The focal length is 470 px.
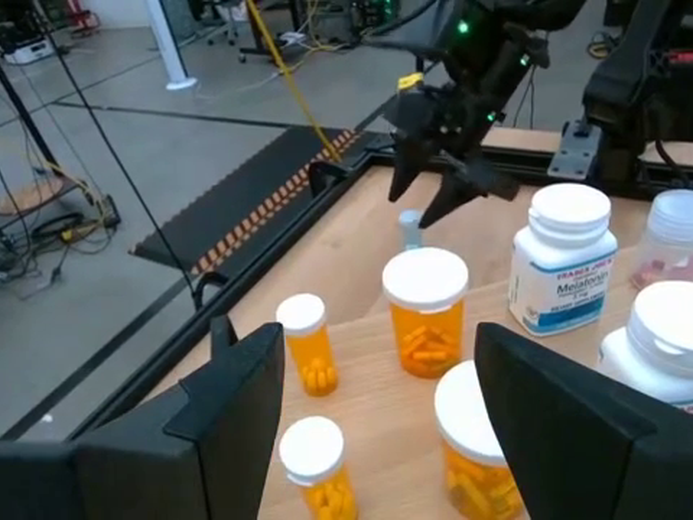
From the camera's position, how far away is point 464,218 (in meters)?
0.651

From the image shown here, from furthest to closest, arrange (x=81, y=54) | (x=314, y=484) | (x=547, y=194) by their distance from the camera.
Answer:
1. (x=81, y=54)
2. (x=547, y=194)
3. (x=314, y=484)

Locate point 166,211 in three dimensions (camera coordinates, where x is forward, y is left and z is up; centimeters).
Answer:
(257.0, 100.1, 26.9)

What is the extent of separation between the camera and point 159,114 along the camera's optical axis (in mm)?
3932

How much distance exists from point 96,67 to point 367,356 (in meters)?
6.134

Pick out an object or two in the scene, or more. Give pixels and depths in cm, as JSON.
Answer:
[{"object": "orange bottles", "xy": [426, 311], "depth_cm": 23.9}]

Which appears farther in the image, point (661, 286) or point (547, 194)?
point (547, 194)

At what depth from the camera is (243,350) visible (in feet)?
0.290

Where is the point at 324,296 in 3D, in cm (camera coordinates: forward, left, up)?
(56.9, 2.8, -4.5)

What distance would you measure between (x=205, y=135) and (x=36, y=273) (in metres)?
1.583

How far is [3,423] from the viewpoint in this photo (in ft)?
5.118

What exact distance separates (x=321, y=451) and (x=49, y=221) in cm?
295.6

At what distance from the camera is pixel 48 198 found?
255.3cm

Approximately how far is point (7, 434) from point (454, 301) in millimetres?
1841

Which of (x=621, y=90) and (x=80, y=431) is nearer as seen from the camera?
(x=80, y=431)

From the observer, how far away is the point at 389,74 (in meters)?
3.841

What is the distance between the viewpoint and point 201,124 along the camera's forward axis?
3587 millimetres

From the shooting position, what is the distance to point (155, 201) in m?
2.687
